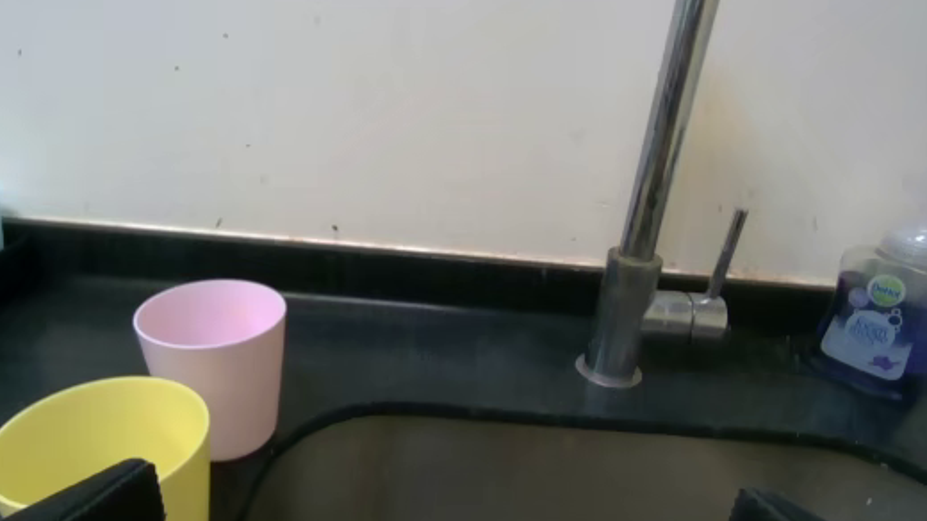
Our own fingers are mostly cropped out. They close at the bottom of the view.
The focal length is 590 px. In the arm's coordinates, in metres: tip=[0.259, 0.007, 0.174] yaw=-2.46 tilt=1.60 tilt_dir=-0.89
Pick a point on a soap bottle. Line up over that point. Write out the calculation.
Soap bottle: pixel (885, 313)
Spot straight below the gripper: below the image
Gap right in the image ~ 0.304 m
Gap up in the image ~ 0.288 m
Image right, in the arm's axes = (cos(yaw), sin(yaw)) = (cos(-2.46), sin(-2.46)) = (-0.777, -0.630)
Image up, in the arm's axes = (-sin(yaw), cos(yaw)) = (0.630, -0.777)
Move = gap right * image right + gap up * image up = 0.304 * (-0.777, -0.630) + 0.288 * (0.630, -0.777) = (-0.055, -0.415) m
Target = tip + move = (0.259, 0.007) + (-0.055, -0.415) = (0.204, -0.408) m
Distance to move = sqrt((-0.055)**2 + (-0.415)**2) = 0.419 m
Lined up before the move (within 0.02 m)? 0.419 >= 0.02, so no
